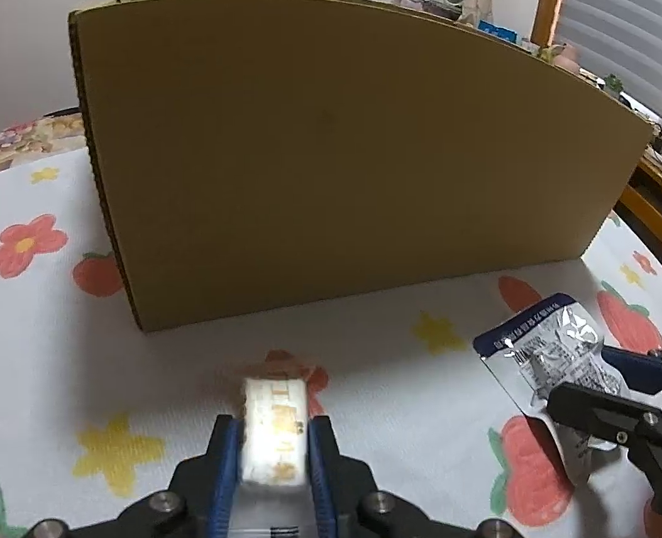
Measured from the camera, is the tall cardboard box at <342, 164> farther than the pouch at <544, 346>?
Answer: No
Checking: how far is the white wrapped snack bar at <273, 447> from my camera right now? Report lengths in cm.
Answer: About 10.5 centimeters
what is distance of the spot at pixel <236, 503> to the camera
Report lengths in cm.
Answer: About 9.9 centimeters
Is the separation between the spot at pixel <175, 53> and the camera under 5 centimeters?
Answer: No
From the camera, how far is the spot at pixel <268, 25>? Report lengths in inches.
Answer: About 3.2 inches
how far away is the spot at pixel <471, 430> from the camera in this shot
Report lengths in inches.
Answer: About 5.4 inches
